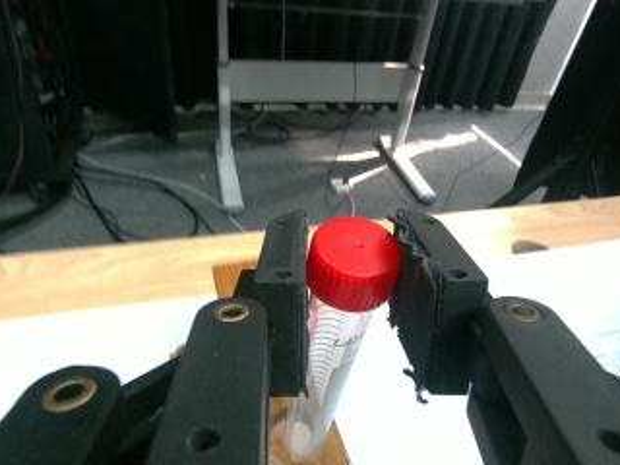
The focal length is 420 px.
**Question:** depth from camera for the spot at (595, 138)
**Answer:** 1293 mm or so.

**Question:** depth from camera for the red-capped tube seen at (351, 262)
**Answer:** 85 mm or so.

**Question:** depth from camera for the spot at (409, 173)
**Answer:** 1712 mm or so.

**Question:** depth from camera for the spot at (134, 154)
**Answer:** 1695 mm or so.

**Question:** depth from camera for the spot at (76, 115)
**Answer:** 1701 mm or so.

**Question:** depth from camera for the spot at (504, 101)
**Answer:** 2443 mm or so.

